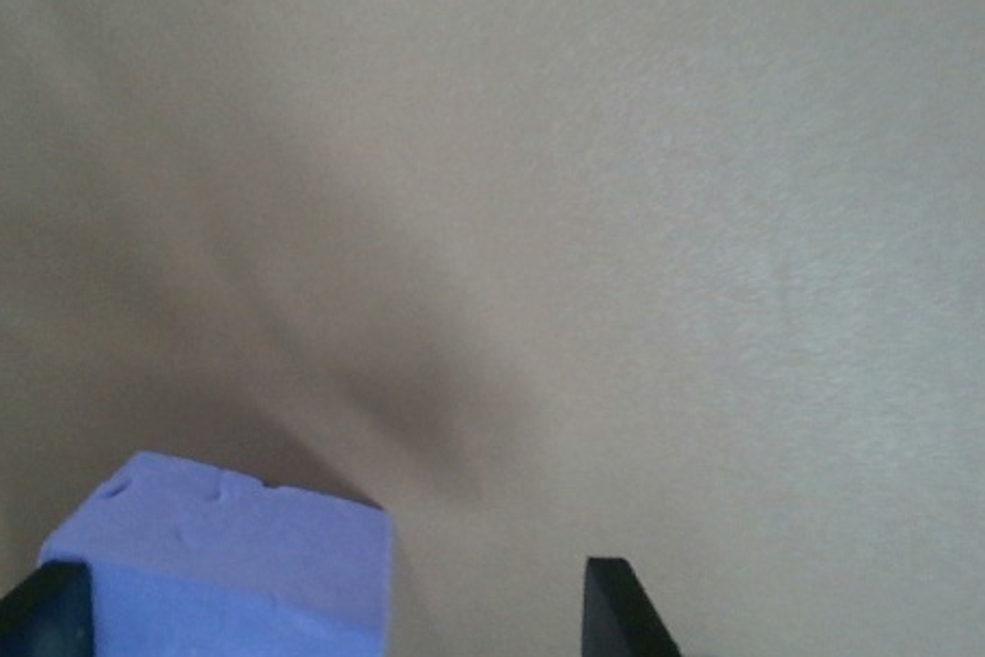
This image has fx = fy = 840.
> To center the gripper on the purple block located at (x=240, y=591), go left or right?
left
